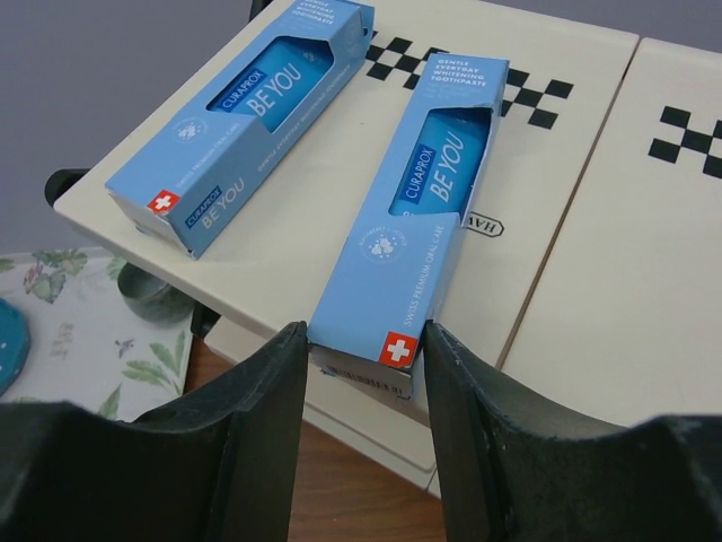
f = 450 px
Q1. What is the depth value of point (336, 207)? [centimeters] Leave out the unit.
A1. 21.2

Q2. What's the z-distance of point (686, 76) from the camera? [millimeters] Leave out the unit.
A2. 232

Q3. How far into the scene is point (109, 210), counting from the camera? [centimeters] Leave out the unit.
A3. 21.8

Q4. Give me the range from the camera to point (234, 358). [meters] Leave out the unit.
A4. 0.394

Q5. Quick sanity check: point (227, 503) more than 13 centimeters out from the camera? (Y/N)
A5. N.

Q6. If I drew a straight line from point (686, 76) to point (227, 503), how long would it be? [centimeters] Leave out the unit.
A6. 28.8

